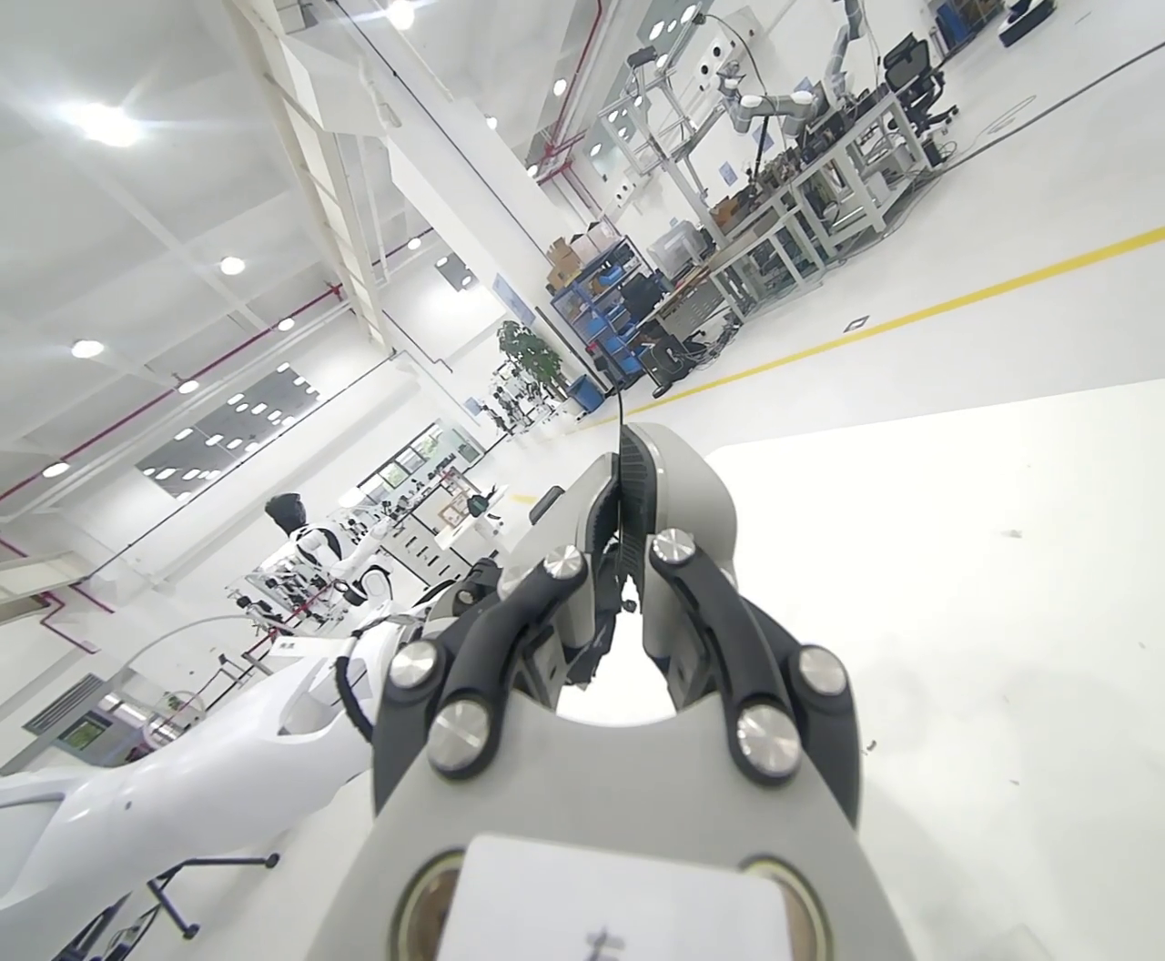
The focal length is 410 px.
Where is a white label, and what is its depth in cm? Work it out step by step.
Position in the image: (528, 899)
Edges: (454, 897), (782, 897)
Size in the image = 782 − 454 = 328 px
True size ≈ 3.7 cm
Depth = focal length × true size / size in the image = 410 × 3.7 / 328 = 4.6 cm
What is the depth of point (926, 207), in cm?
301.8
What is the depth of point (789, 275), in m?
3.828
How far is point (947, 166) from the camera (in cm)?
335.2
